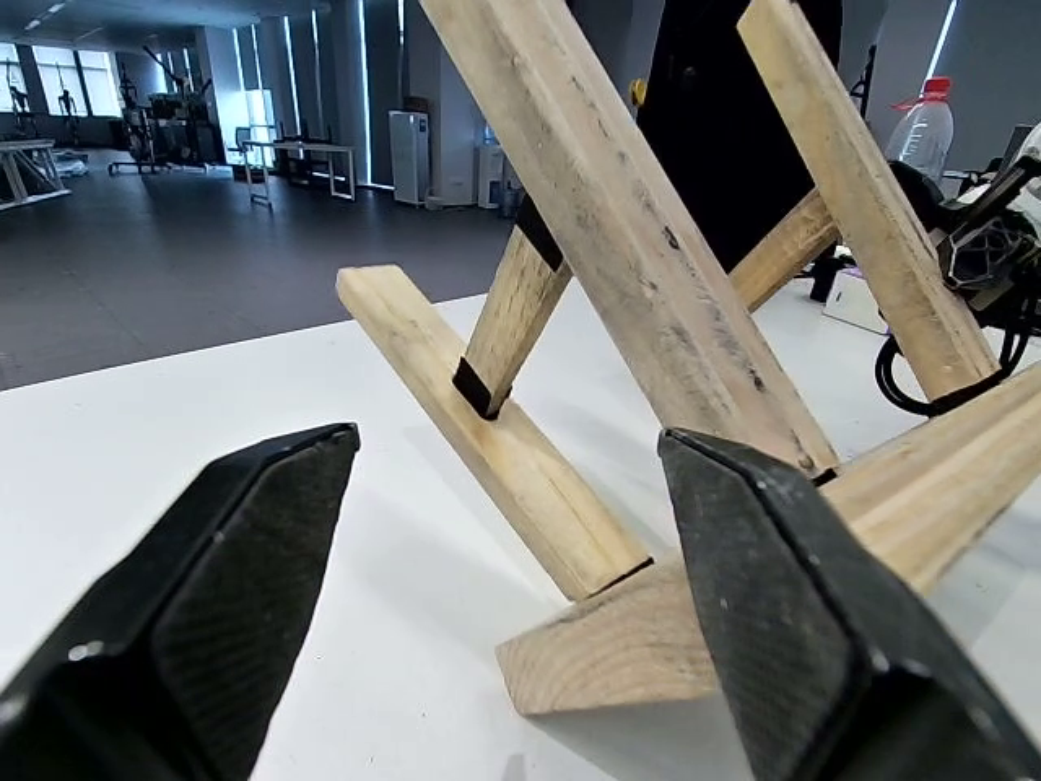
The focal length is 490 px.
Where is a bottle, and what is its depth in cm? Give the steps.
Location: (923, 137)
Endpoints: (903, 120), (952, 133)
Apparent span = sqrt((952 - 903)**2 + (133 - 120)**2) = 51 px
Physical span ~ 6.9 cm
Depth = focal length * physical span / apparent span = 490 * 6.9 / 51 = 66.3 cm
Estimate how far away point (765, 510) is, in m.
0.063
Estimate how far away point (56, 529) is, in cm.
24.3
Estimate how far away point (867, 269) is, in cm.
23.4
